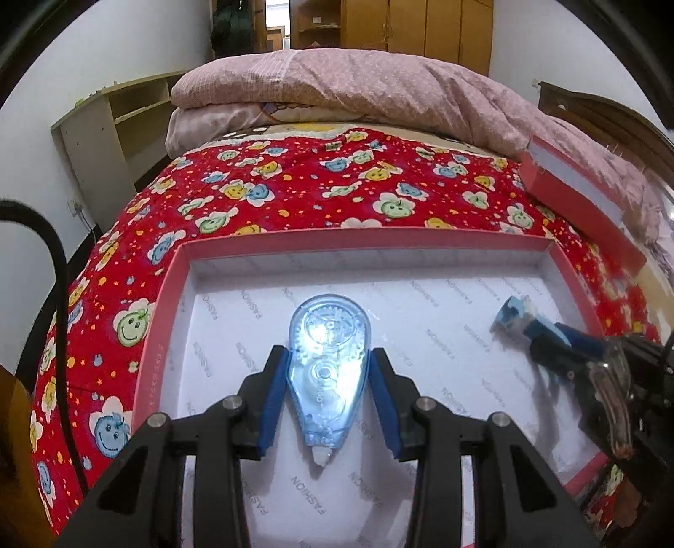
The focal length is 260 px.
<question>At what distance from the camera does the pink quilt at pixel 358,92 appear in millimeters? Digits only. If something is missing from the image, reply "not visible".</question>
<answer>452</answer>
<question>Estimate how far from the lens pixel 311,270 is. Answer in millimeters. Digits only.</question>
<answer>155</answer>
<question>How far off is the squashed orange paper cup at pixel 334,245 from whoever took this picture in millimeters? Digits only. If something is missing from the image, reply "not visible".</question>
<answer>not visible</answer>
<question>Does the photo show a shallow red box?</question>
<answer>yes</answer>
